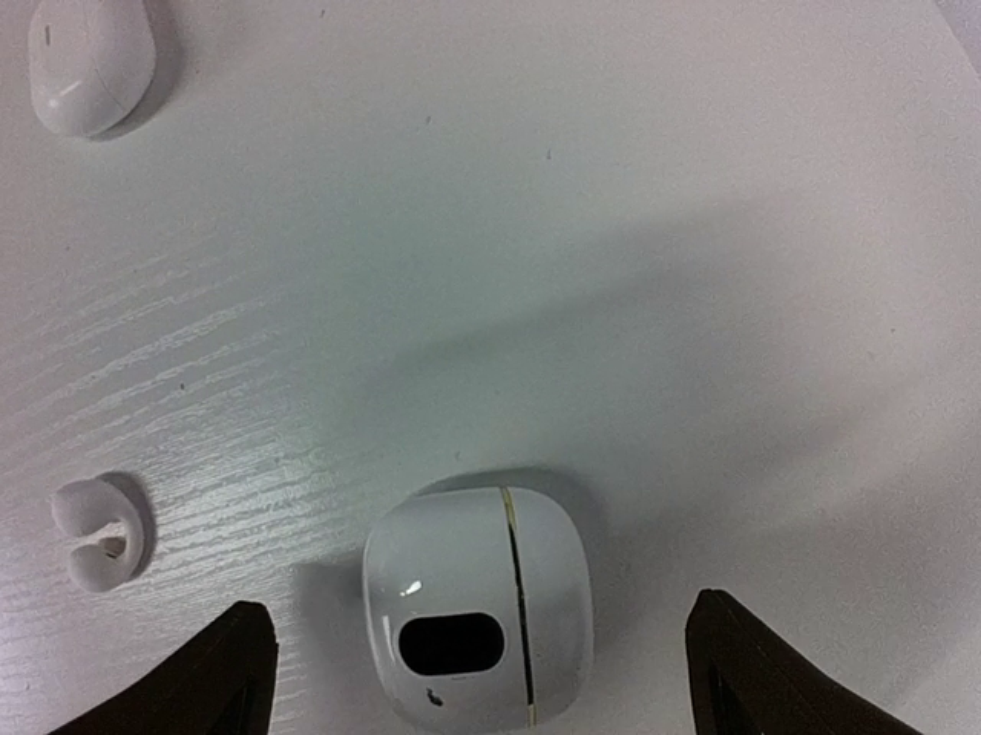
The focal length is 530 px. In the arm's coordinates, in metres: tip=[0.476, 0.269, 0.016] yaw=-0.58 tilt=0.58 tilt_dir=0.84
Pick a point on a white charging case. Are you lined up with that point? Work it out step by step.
White charging case: at (479, 601)
Going straight down, the gripper lands at: (476, 636)
Offset right in the image ≈ 0.000 m
Offset up in the image ≈ 0.009 m
Image right, in the arm's axes = (cos(yaw), sin(yaw)) = (cos(-0.58), sin(-0.58)) = (0.836, -0.548)
Image up, in the arm's axes = (-sin(yaw), cos(yaw)) = (0.548, 0.836)
Move = offset right · image right + offset up · image up = 0.000 · (0.836, -0.548) + 0.009 · (0.548, 0.836) = (0.005, 0.008) m
New position = tip + move = (0.476, 0.269) + (0.005, 0.008) = (0.481, 0.277) m
Distance to move = √(0.005² + 0.008²) = 0.009 m
Lined up (within 0.02 m)? 0.009 < 0.02, so yes
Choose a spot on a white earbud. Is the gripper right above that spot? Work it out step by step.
White earbud: at (86, 506)
Going straight down, the gripper lands at: (476, 636)
Offset right in the image ≈ -0.092 m
Offset up in the image ≈ 0.021 m
Image right, in the arm's axes = (cos(yaw), sin(yaw)) = (cos(-0.58), sin(-0.58)) = (0.836, -0.548)
Image up, in the arm's axes = (-sin(yaw), cos(yaw)) = (0.548, 0.836)
Move = offset right · image right + offset up · image up = -0.092 · (0.836, -0.548) + 0.021 · (0.548, 0.836) = (-0.065, 0.068) m
New position = tip + move = (0.476, 0.269) + (-0.065, 0.068) = (0.411, 0.337) m
Distance to move = √((-0.065)² + 0.068²) = 0.094 m
Lined up (within 0.02 m)? 0.094 ≥ 0.02, so no
